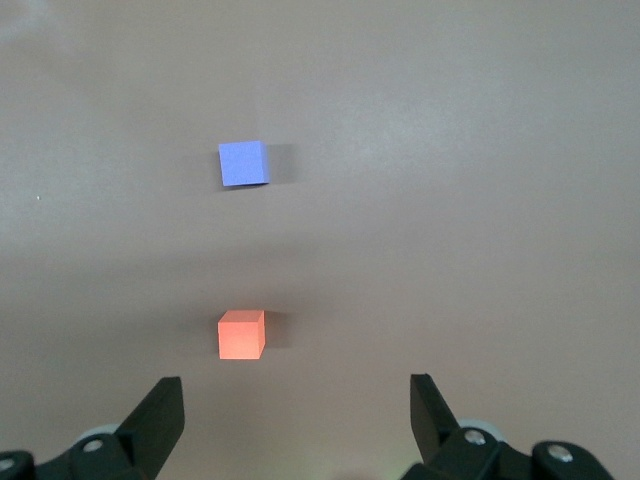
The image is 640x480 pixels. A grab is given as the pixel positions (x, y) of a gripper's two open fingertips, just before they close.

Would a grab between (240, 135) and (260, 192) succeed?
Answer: Yes

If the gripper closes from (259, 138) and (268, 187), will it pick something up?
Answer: Yes

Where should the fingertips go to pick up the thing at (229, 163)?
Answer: [[220, 167], [274, 161]]

